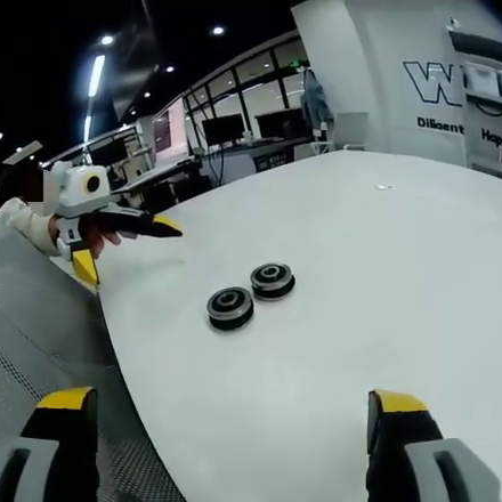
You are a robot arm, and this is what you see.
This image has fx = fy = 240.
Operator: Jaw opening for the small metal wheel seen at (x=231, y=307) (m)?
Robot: 0.040 metres.
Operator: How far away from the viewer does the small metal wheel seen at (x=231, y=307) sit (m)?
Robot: 0.210 metres.
